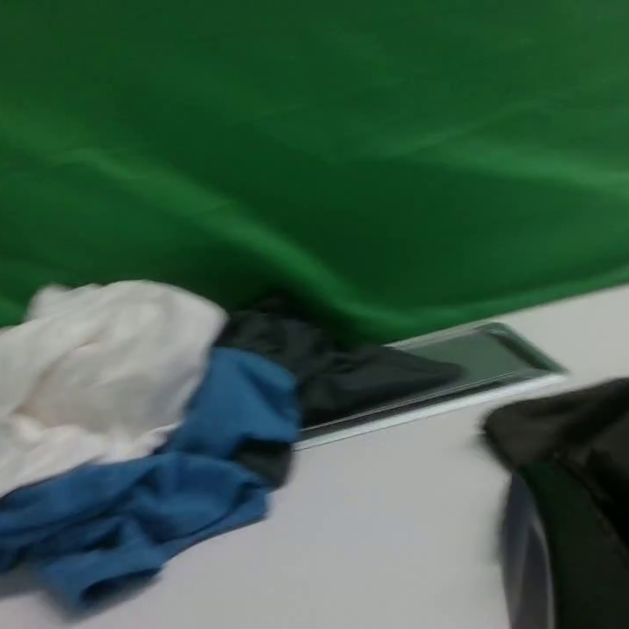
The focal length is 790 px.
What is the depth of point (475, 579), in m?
0.424
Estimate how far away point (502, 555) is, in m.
0.437
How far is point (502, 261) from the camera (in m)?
0.709
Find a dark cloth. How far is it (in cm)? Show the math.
Position in the image: (93, 525)
Edges: (38, 569), (293, 395)
Apparent size = √((293 − 38)² + (569 − 395)²) = 309 px
Actual size ≈ 20.2 cm
Distance = focal length × actual size ÷ apparent size = 790 × 20.2 ÷ 309 = 51.6 cm
